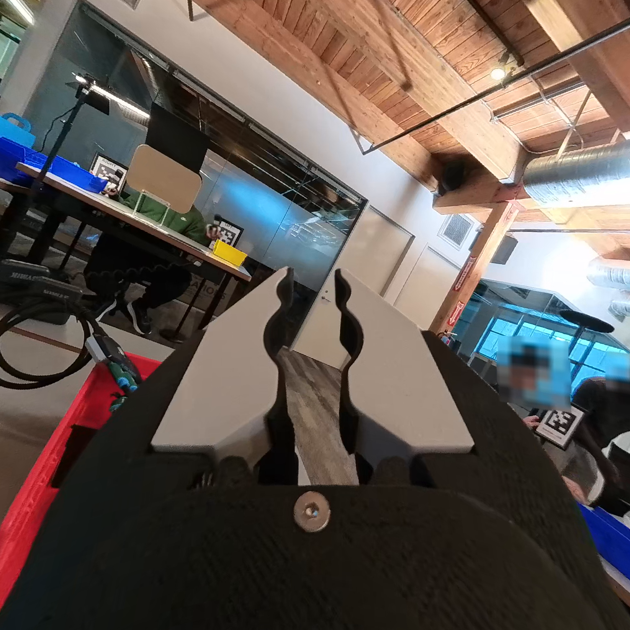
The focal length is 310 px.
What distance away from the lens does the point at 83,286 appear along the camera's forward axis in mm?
2558

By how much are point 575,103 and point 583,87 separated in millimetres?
172

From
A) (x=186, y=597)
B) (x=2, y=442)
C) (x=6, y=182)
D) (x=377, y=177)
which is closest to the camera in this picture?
(x=186, y=597)

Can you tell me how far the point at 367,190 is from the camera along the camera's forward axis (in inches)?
166.86

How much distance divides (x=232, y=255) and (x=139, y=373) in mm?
1788

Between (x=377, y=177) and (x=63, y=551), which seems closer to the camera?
(x=63, y=551)

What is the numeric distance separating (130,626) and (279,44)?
458.0cm

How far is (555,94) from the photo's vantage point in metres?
2.471

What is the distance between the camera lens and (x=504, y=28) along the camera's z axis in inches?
88.17

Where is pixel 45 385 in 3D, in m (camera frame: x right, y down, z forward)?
(-0.337, 0.085, 0.393)

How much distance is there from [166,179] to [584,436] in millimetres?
2848

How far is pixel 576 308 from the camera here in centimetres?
420.3

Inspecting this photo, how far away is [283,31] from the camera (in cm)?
331.1

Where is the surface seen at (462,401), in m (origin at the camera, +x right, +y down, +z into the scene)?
(0.035, 0.020, 0.074)

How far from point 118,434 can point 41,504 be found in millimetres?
347

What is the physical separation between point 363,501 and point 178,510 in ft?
0.099

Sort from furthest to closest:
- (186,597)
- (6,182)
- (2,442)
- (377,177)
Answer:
(377,177) > (6,182) > (2,442) > (186,597)

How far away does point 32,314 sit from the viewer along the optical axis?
0.427m

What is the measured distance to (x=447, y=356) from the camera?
0.086 m

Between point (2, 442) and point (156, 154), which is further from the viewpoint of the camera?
point (156, 154)

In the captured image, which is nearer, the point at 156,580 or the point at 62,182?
the point at 156,580

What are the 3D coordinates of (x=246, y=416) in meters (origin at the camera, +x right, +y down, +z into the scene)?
(-0.015, 0.022, 0.071)

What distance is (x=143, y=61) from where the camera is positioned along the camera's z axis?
10.637ft
